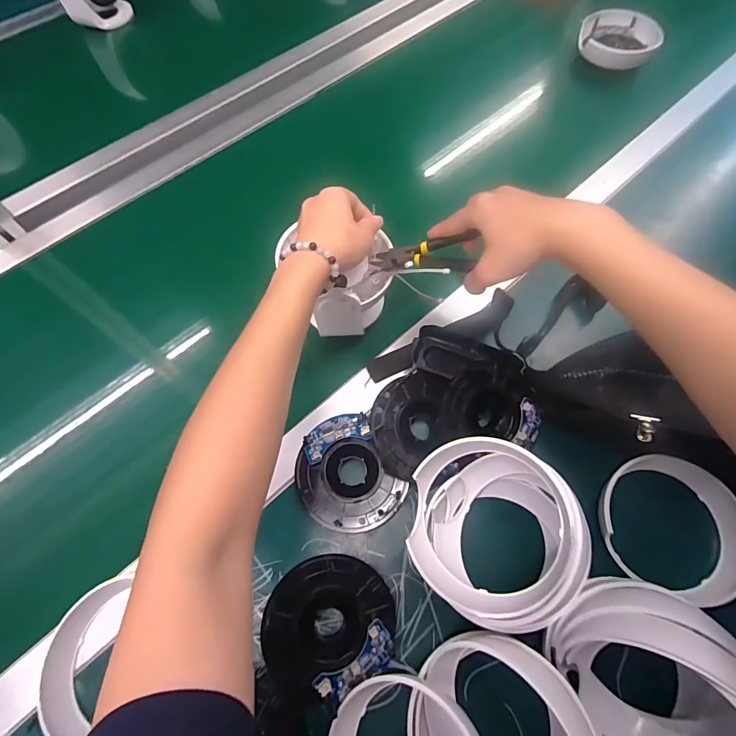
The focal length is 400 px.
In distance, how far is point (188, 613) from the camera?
7.32 inches

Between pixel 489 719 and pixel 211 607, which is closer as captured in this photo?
pixel 211 607

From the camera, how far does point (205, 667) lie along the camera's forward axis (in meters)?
0.179

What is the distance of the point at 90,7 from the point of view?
27.27 inches

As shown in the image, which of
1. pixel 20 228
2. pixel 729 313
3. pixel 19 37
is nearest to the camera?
pixel 729 313

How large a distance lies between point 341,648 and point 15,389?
0.782 metres

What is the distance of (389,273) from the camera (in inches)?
15.66

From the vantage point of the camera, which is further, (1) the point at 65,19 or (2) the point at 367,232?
(1) the point at 65,19

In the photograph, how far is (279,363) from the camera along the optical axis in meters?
0.261

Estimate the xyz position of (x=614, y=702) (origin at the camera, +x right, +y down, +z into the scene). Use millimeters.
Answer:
(182, 247, 294)

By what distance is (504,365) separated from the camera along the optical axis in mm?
388

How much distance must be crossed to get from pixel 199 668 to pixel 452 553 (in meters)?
0.209

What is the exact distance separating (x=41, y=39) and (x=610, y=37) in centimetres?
95.2

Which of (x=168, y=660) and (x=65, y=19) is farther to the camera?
(x=65, y=19)

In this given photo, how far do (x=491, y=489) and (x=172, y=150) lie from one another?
68.2cm

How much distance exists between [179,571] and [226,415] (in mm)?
82

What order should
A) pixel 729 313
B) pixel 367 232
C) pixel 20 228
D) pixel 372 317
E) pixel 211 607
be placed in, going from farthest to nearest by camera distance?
pixel 20 228 → pixel 372 317 → pixel 367 232 → pixel 729 313 → pixel 211 607

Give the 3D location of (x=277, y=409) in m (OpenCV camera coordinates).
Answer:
(-0.059, 0.027, 0.260)

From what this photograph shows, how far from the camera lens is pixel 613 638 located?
26.4 centimetres

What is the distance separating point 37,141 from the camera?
754 mm

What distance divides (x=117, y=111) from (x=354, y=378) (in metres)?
0.810

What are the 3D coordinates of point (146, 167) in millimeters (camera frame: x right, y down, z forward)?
(-347, -314, 634)

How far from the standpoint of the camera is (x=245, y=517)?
22.8cm
